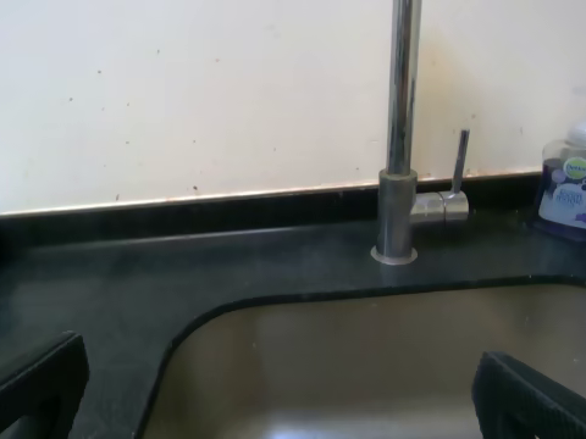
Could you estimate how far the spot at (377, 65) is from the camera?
44.9 cm.
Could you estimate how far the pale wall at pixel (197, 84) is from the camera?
44.7 cm.
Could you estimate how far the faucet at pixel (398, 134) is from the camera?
37.9 cm.
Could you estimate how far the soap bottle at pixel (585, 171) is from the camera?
42.1 cm.
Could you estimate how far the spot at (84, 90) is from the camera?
44.2 cm.
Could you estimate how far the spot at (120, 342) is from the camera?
34.7 cm.
